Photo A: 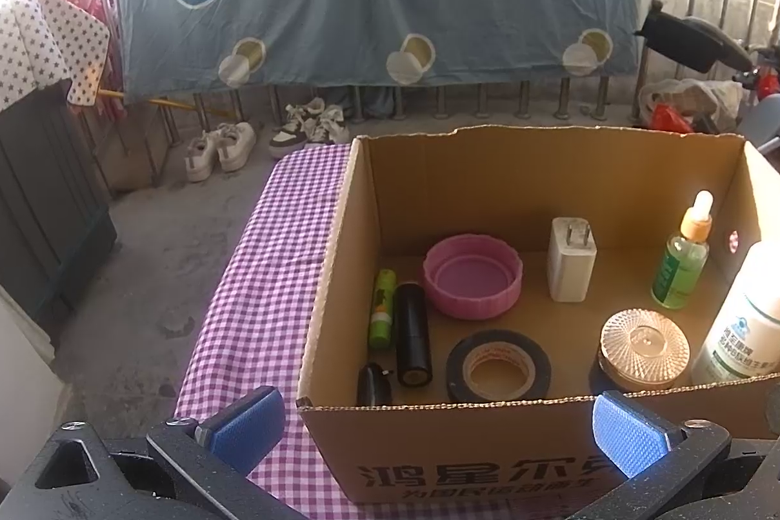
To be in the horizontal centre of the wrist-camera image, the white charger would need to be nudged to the left.
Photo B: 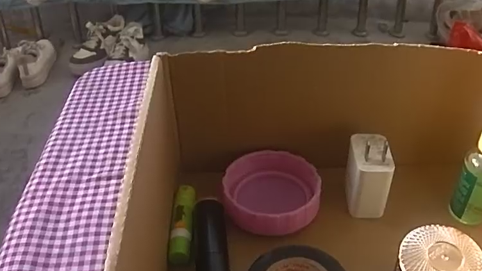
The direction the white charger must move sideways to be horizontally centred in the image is left.
